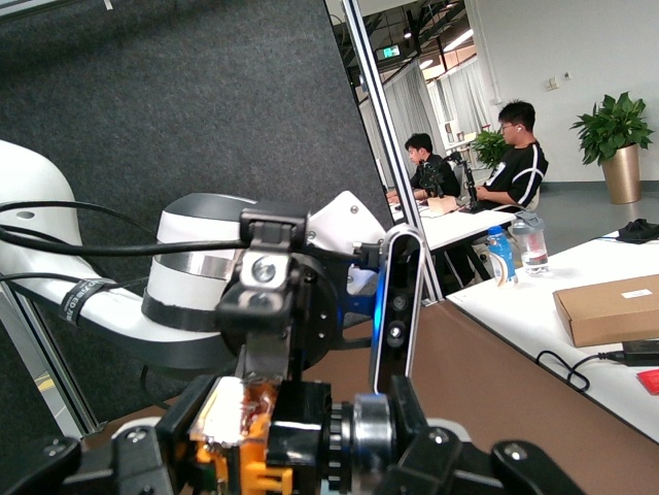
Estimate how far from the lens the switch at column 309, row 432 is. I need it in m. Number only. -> 0.130
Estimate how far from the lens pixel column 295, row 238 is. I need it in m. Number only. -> 0.162
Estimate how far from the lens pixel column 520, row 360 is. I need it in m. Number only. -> 0.883
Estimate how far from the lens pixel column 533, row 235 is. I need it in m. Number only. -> 1.284
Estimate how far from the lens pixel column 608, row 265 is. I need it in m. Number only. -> 1.179
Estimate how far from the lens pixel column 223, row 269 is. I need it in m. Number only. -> 0.313
